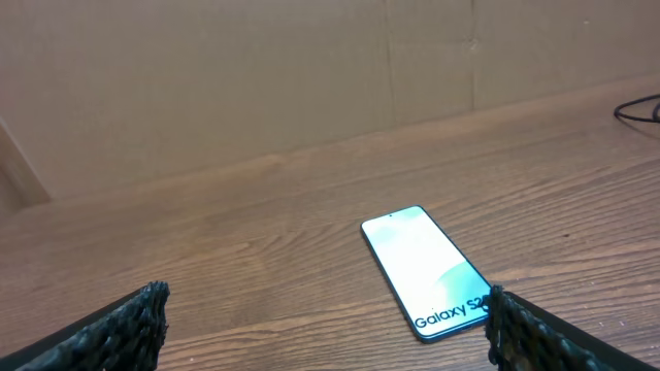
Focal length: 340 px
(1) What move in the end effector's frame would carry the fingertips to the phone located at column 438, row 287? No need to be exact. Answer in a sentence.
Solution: Move the gripper 9 cm right, 13 cm down and 15 cm forward.
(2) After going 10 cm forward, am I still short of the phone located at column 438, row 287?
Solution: yep
